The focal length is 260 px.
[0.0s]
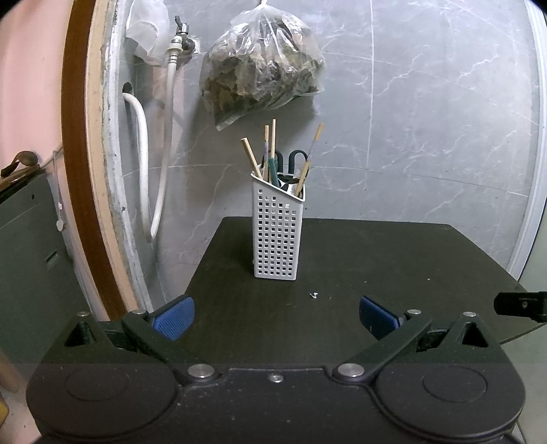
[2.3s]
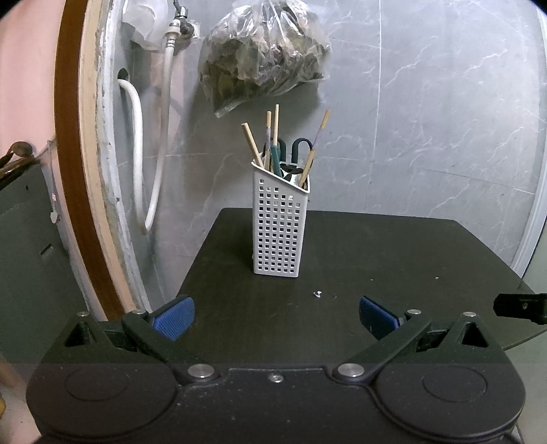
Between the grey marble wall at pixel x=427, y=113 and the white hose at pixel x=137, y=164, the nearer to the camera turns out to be the white hose.
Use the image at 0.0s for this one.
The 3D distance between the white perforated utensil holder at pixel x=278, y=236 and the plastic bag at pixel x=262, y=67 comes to 314mm.
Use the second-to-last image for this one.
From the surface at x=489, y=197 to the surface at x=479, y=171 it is 114mm.
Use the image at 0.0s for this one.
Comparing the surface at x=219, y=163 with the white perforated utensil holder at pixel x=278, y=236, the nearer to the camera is the white perforated utensil holder at pixel x=278, y=236.
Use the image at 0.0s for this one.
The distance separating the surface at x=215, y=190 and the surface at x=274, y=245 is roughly 327mm.
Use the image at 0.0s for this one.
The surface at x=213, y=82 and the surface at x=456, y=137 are 668mm apart.
